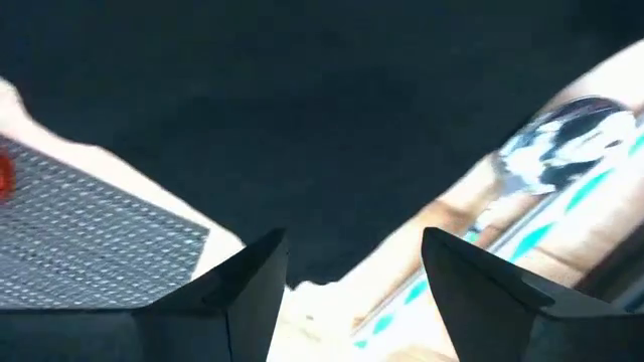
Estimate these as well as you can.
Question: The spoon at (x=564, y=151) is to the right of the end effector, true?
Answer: yes

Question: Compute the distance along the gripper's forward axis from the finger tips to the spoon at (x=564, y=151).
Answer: Approx. 1.9 inches.

